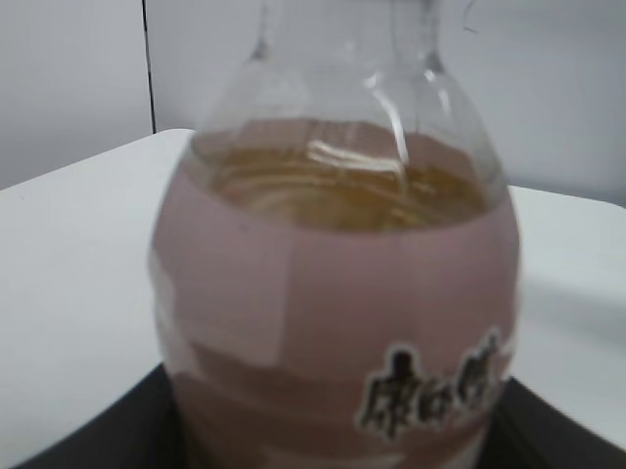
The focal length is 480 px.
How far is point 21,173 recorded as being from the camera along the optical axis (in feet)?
1.634

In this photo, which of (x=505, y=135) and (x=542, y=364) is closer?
(x=542, y=364)

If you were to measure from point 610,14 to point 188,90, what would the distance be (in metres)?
0.439

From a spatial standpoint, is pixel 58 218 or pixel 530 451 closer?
pixel 530 451

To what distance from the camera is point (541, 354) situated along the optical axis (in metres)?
0.265

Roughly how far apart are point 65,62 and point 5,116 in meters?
0.084

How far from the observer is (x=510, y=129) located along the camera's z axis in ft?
1.508

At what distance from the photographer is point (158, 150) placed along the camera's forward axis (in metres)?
0.532

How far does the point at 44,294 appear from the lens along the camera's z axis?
0.990 ft

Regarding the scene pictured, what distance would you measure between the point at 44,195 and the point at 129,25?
0.250 m

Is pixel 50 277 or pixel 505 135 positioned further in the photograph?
pixel 505 135

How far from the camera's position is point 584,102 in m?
0.421

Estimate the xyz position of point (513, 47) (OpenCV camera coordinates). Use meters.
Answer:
(0.176, -0.155, 0.432)

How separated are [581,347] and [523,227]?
14.1 centimetres

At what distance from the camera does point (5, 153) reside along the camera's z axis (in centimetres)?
48.0

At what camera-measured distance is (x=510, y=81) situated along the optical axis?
1.455 ft

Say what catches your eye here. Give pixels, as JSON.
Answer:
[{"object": "bottle", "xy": [333, 293]}]

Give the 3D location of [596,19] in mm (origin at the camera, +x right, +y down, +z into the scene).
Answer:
(228, -165, 394)
